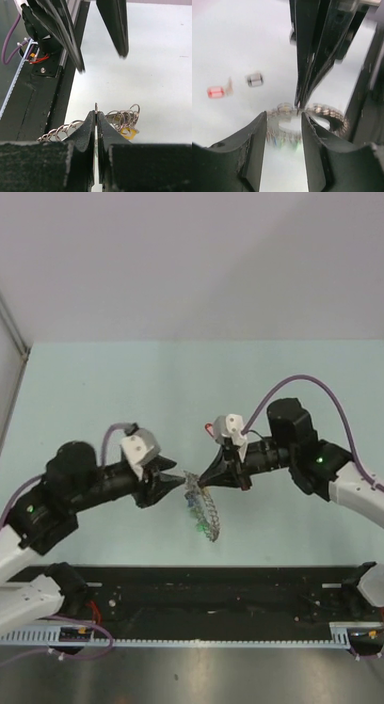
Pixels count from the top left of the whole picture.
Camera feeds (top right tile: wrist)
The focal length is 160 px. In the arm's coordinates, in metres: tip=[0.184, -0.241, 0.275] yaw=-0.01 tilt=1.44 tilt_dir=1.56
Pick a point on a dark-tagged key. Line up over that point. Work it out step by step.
Dark-tagged key: at (254, 79)
Where the gripper would land: (284, 163)
Error right in the image ≈ -0.094 m
Error up in the image ≈ 0.246 m
Image right, in the arm's axes = (cos(yaw), sin(yaw)) = (cos(-0.01), sin(-0.01)) = (1.000, -0.010)
Image up, in the arm's axes = (-sin(yaw), cos(yaw)) = (0.010, 1.000)
Move = error right × image right + error up × image up = -0.094 × (1.000, -0.010) + 0.246 × (0.010, 1.000) = (-0.092, 0.247) m
Target = tip + move = (0.184, -0.241) + (-0.092, 0.247) = (0.092, 0.006) m
Distance to move = √((-0.092)² + 0.247²) = 0.264 m
Lined up to begin with (within 0.02 m)? 0.264 ≥ 0.02, so no
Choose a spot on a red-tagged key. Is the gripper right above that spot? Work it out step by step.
Red-tagged key: at (216, 92)
Where the gripper would land: (284, 163)
Error right in the image ≈ -0.206 m
Error up in the image ≈ 0.199 m
Image right, in the arm's axes = (cos(yaw), sin(yaw)) = (cos(-0.01), sin(-0.01)) = (1.000, -0.010)
Image up, in the arm's axes = (-sin(yaw), cos(yaw)) = (0.010, 1.000)
Move = error right × image right + error up × image up = -0.206 × (1.000, -0.010) + 0.199 × (0.010, 1.000) = (-0.204, 0.201) m
Target = tip + move = (0.184, -0.241) + (-0.204, 0.201) = (-0.020, -0.040) m
Distance to move = √((-0.204)² + 0.201²) = 0.286 m
Lined up (within 0.02 m)? 0.286 ≥ 0.02, so no
